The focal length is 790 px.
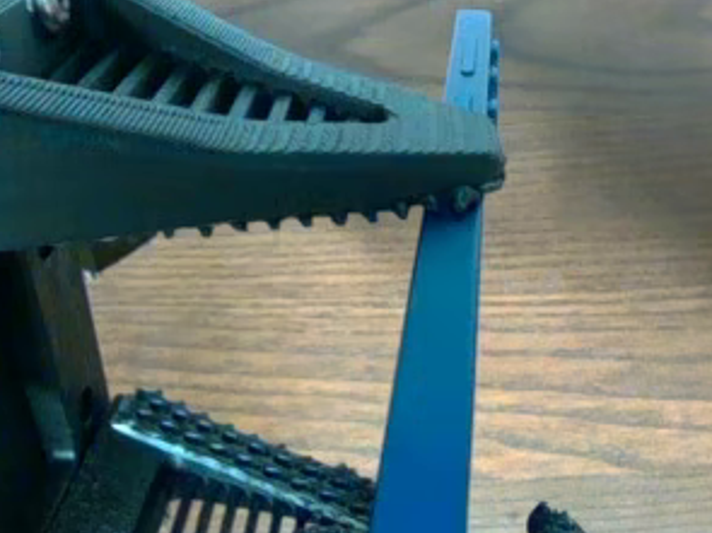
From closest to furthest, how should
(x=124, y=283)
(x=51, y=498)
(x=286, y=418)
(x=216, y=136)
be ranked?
(x=216, y=136) → (x=51, y=498) → (x=286, y=418) → (x=124, y=283)

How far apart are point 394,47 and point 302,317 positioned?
0.541 ft

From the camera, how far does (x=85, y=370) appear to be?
0.16 meters

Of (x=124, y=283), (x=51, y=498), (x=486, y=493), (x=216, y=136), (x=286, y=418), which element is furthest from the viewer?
(x=124, y=283)

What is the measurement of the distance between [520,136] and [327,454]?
0.20 m

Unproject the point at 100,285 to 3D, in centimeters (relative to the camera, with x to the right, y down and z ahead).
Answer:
(-13.7, 1.1, 43.6)

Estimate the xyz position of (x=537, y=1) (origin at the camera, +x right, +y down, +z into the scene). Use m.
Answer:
(0.104, -0.151, 0.448)

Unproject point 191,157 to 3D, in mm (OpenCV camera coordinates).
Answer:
(-17, -11, 83)

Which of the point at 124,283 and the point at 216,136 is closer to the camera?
the point at 216,136

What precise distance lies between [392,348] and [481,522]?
0.10 metres

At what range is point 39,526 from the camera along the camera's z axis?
0.15m

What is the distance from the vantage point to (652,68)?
1.384 ft

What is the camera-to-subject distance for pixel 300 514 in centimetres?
15.1

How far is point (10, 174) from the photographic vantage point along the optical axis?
78 millimetres

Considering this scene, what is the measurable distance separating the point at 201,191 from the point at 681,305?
0.34 metres

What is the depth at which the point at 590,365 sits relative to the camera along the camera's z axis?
37.5cm

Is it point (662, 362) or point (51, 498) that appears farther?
point (662, 362)

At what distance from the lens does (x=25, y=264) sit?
0.13 m

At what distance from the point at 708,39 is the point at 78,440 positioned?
1.300ft

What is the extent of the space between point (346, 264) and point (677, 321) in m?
0.17

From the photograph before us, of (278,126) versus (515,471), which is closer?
(278,126)

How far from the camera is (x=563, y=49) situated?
1.426ft

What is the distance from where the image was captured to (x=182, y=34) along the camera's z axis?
0.11 meters
